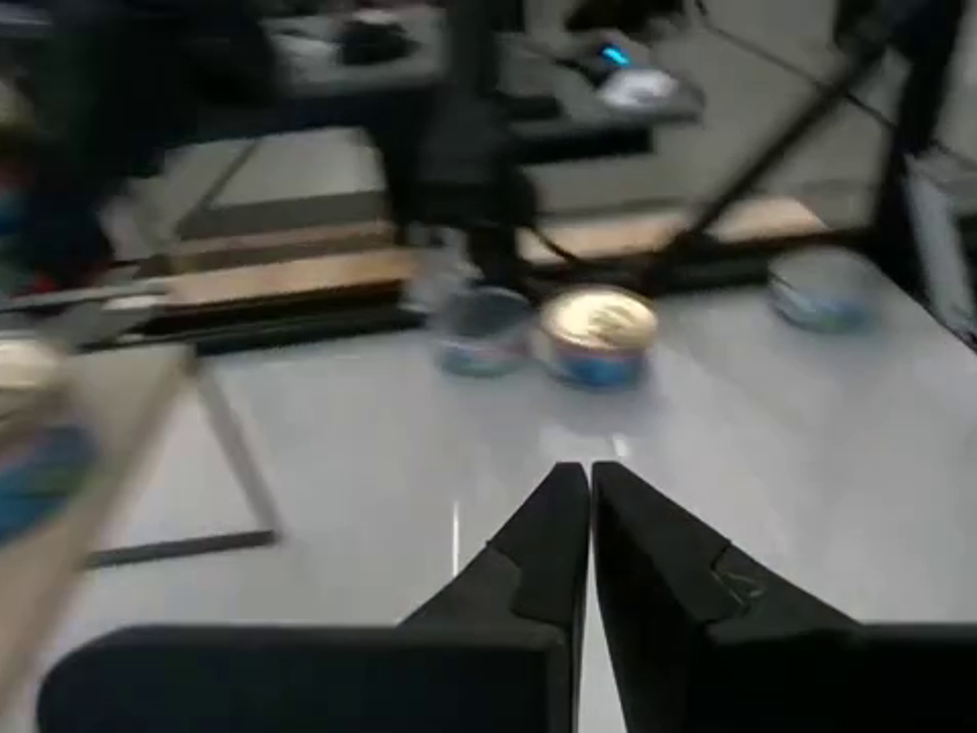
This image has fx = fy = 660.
**Question:** Estimate the tin seen at 597,322's real width, not how big it looks in the image. Give it in centimeters. Format: JSON
**Answer:** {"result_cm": 8.6}

